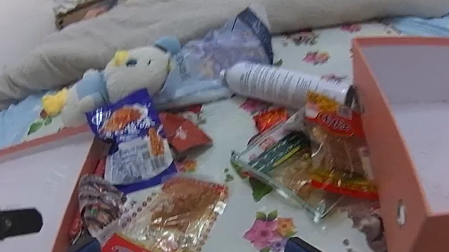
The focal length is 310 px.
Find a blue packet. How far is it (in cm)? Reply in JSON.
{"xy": [138, 162], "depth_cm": 44.4}
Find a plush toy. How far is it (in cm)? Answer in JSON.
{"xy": [138, 68], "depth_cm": 50.7}
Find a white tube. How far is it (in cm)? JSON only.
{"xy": [270, 83], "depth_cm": 45.0}
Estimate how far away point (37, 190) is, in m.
0.498
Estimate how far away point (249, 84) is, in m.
0.477
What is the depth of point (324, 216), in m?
0.312
